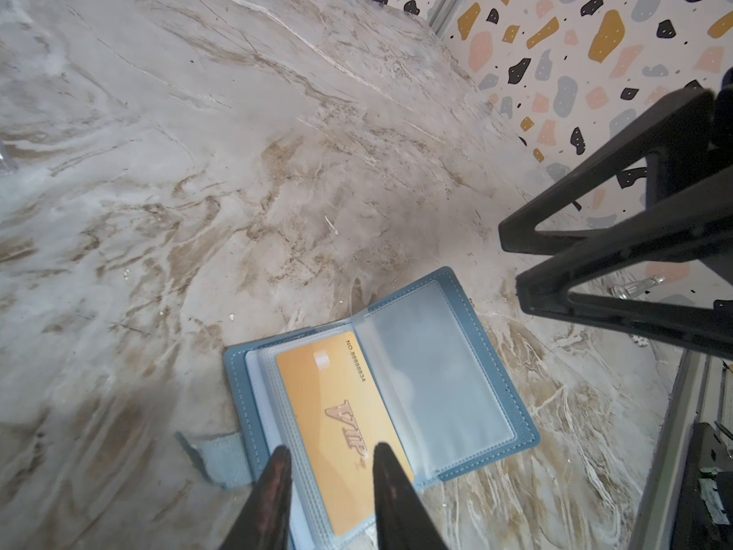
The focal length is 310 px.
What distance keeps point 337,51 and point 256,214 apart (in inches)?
11.66

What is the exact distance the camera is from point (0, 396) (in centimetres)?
10.7

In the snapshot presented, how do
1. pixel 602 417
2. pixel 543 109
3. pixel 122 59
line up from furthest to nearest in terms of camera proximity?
pixel 543 109 → pixel 602 417 → pixel 122 59

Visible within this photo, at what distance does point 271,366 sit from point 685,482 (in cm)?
41.0

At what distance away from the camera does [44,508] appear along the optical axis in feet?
0.328

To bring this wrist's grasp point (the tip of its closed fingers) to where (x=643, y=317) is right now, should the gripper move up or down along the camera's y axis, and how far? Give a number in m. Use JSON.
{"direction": "up", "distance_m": 0.041}

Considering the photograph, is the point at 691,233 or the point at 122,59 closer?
the point at 691,233

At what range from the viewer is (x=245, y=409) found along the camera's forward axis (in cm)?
14.7

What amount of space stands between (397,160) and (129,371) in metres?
0.304

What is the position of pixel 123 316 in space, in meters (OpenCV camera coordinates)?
(-0.124, 0.020, 0.143)

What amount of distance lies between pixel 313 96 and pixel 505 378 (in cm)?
30.2

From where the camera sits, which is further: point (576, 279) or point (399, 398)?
point (399, 398)

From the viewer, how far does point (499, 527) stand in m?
0.199

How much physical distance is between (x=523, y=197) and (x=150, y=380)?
1.600ft

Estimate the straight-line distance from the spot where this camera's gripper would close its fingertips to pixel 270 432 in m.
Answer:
0.068

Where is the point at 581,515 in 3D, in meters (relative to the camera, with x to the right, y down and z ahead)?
(0.157, 0.166, 0.240)

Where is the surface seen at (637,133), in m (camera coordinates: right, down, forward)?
(0.106, -0.052, 0.139)

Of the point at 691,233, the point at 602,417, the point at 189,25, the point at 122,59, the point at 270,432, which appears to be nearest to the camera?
the point at 691,233

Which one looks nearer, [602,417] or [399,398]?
[399,398]

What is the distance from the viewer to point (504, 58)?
651 millimetres

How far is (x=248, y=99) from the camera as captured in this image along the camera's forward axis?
0.894ft

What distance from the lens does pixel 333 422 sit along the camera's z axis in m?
0.162

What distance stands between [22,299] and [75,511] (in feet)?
0.297

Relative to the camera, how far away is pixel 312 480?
5.65 inches

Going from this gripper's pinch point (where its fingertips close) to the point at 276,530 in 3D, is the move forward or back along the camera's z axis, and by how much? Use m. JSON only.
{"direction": "back", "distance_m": 0.026}

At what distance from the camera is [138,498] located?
0.115 meters

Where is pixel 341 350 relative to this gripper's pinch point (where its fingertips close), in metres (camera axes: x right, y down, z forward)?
(-0.004, -0.012, 0.095)
